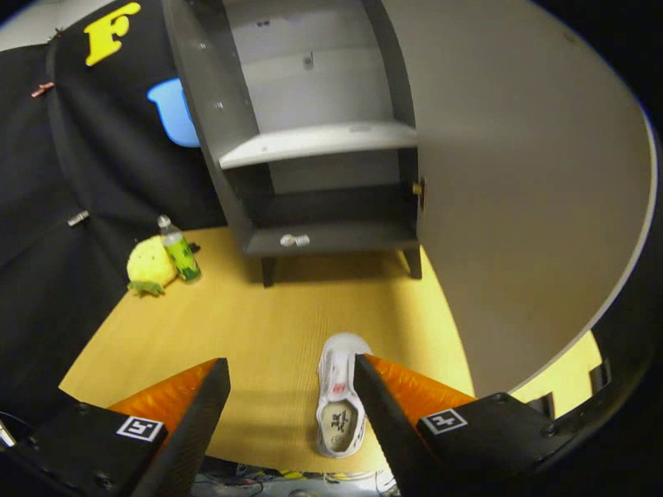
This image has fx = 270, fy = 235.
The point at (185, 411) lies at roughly 74 mm from the camera.
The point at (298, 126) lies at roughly 606 mm from the camera.
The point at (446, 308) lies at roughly 489 mm from the camera.
